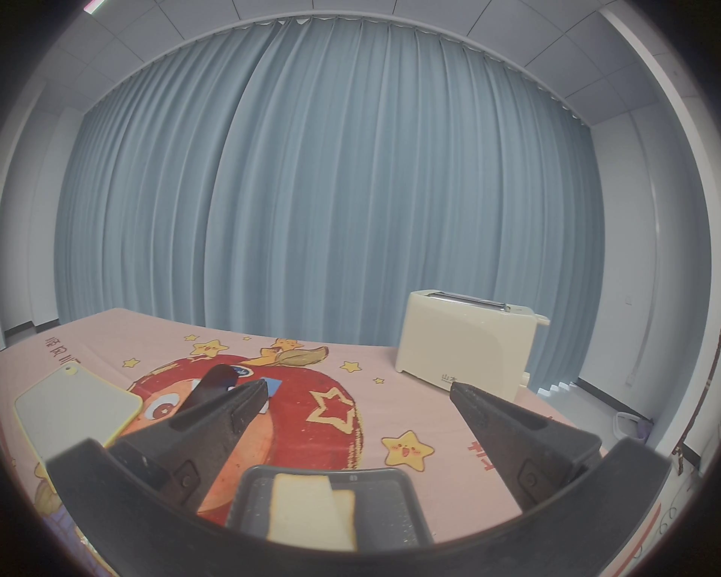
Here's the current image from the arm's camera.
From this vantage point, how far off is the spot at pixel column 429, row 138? That's 0.820 m.
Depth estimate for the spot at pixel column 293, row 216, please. The spot at pixel column 293, row 216 sits about 0.853 m away.
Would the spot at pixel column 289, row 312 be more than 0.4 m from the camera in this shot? Yes
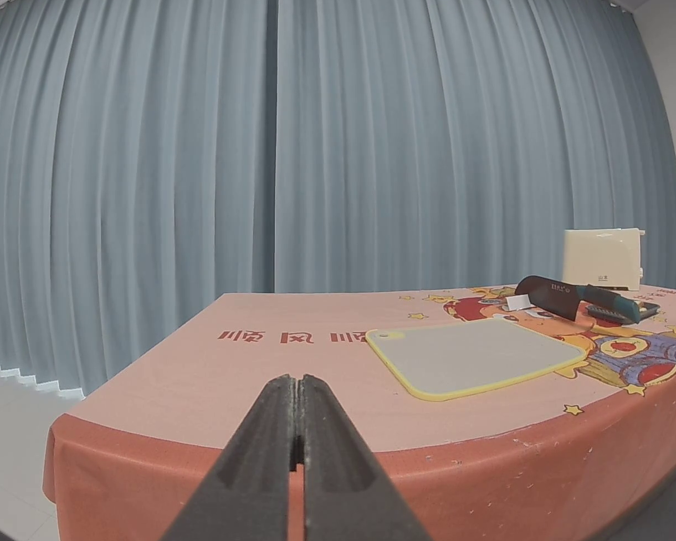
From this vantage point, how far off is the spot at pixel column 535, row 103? That's 1.238 m.
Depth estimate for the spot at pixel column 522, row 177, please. The spot at pixel column 522, row 177 sits about 1.277 m away.
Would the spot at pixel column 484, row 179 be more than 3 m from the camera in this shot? No
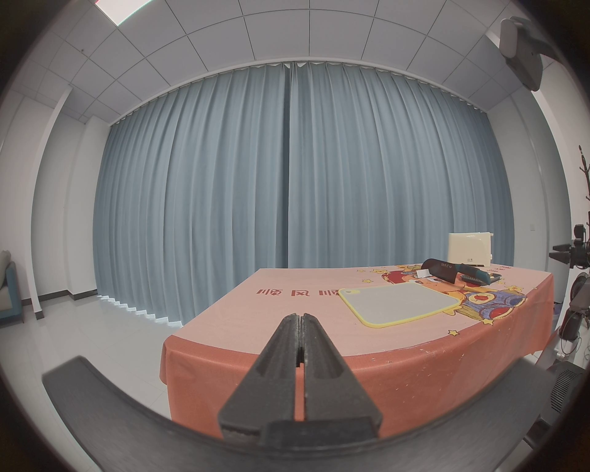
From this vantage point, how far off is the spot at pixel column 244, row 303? That's 0.338 m.
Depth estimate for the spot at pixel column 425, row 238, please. The spot at pixel column 425, row 238 sits about 1.138 m away.
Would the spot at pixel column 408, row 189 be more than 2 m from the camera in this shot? No
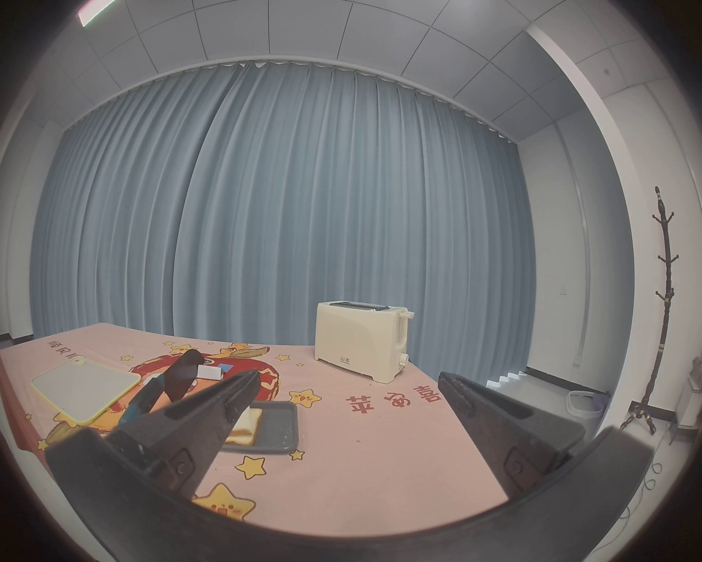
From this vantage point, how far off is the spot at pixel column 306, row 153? That's 1.049 m.
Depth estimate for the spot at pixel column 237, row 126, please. The spot at pixel column 237, row 126 sits about 0.920 m away.
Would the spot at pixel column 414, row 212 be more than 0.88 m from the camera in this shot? Yes
